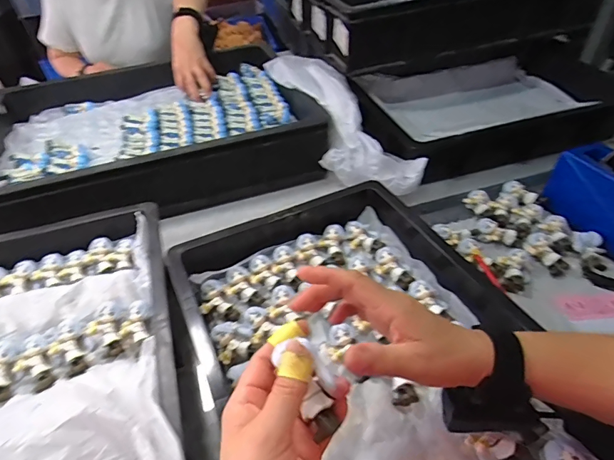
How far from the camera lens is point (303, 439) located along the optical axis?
26.0 centimetres

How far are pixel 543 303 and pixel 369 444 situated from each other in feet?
0.892

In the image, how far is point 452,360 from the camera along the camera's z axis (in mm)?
296

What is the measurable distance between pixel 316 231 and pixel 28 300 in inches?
14.93

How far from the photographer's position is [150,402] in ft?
1.141

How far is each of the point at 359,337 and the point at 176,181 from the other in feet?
1.295

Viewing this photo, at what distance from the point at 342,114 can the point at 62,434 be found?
0.550 metres

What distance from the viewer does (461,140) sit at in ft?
2.021

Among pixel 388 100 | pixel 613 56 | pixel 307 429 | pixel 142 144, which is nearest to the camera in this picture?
pixel 307 429

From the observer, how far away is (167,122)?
74.6 centimetres

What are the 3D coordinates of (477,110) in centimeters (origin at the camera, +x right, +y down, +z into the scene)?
(29.8, -21.2, 74.0)

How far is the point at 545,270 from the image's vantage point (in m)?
0.527

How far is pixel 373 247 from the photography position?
552mm

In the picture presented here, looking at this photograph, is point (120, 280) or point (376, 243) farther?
point (376, 243)

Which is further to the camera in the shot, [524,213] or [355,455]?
[524,213]

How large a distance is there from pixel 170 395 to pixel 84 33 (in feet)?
3.566

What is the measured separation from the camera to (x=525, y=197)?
0.588 m

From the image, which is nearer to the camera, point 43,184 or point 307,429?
point 307,429

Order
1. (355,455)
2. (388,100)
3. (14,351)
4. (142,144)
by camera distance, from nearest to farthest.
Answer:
(355,455) → (14,351) → (142,144) → (388,100)

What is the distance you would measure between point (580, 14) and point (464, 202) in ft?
0.912

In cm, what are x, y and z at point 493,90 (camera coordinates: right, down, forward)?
(32.6, -24.6, 74.2)

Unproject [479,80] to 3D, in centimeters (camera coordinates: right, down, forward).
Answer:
(30.5, -26.7, 75.0)

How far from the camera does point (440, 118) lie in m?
0.738
